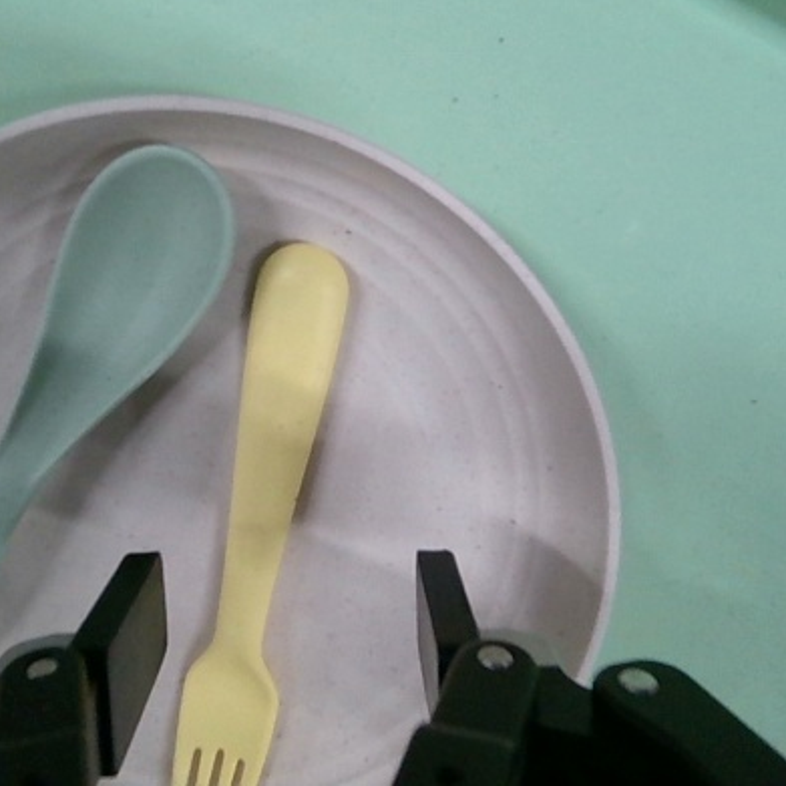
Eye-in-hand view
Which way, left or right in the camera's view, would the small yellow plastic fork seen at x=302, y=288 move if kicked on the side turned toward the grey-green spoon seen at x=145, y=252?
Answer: right
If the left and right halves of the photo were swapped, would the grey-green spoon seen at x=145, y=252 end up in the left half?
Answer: no
